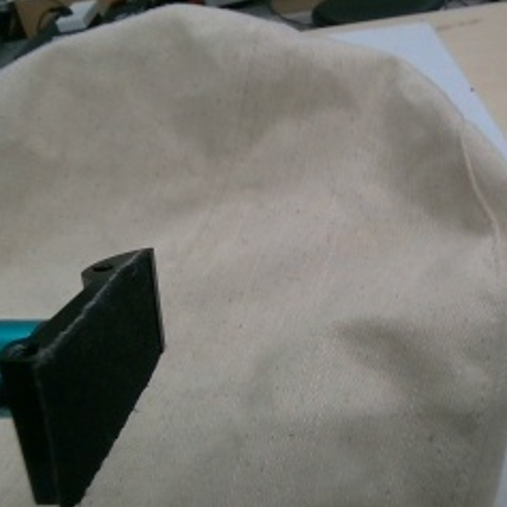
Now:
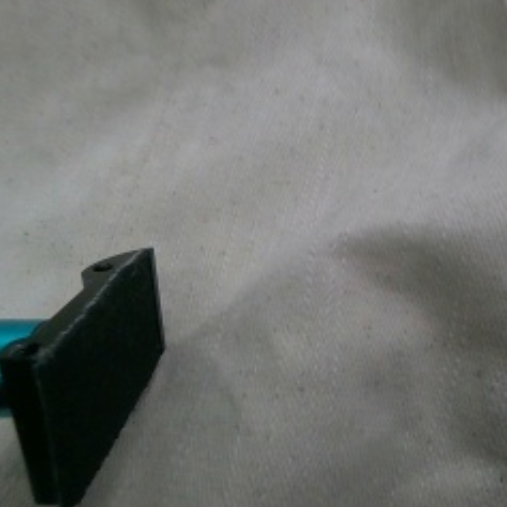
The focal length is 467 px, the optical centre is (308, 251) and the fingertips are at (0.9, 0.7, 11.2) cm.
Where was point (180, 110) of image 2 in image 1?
[222, 218]
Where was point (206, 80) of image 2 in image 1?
[245, 198]
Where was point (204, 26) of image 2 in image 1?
[248, 160]
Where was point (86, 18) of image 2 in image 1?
[161, 147]
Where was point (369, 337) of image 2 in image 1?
[347, 402]
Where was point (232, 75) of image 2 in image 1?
[265, 197]
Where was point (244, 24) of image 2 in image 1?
[279, 161]
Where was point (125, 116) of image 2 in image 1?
[179, 220]
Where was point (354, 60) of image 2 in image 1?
[358, 194]
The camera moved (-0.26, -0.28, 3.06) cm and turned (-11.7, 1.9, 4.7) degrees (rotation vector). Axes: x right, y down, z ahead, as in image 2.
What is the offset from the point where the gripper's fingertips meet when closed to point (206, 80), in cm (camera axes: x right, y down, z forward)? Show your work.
Same point in image 1: (245, 198)
Lens distortion: small
With the camera's turn undone = (245, 198) rotated by (11.7, -1.9, -4.7) degrees = (218, 104)
Parallax in y = 104 − 80 = 24 px
Pixels from centre = 104 − 251 = -147 px
Depth = (focal length × move down − pixels from centre × move ahead) / parallax = (467 × (-0.28) − (-147) × 3.06) / 24 = (-130.76 − (-449.82)) / 24 = 319.06 / 24 = 13.3 cm
Right of the camera = (x − centre x) × depth / focal length = (206 − 308) × 13.3 / 467 = -2.9 cm
Down from the camera = (y − centre y) × depth / focal length = (80 − 251) × 13.3 / 467 = -4.9 cm
Offset = (right, down, depth) − fingertips = (-2.9, -4.9, 13.3) − (0.9, 0.7, 11.2) = (-3.8, -5.6, 2.1) cm
Would closing now pinch that exact spot? no
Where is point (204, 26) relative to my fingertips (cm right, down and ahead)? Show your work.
Same point in image 1: (248, 160)
Lens distortion: small
With the camera's turn undone = (248, 160) rotated by (11.7, -1.9, -4.7) degrees = (216, 61)
Parallax in y = 61 − 26 = 35 px
Pixels from centre = 61 − 251 = -190 px
Depth = (focal length × move down − pixels from centre × move ahead) / parallax = (467 × (-0.28) − (-190) × 3.06) / 35 = (-130.76 − (-581.4)) / 35 = 450.64 / 35 = 12.9 cm
Right of the camera = (x − centre x) × depth / focal length = (204 − 308) × 12.9 / 467 = -2.9 cm
Down from the camera = (y − centre y) × depth / focal length = (26 − 251) × 12.9 / 467 = -6.2 cm
Offset = (right, down, depth) − fingertips = (-2.9, -6.2, 12.9) − (0.9, 0.7, 11.2) = (-3.8, -6.9, 1.7) cm
Would closing now pinch that exact spot? no
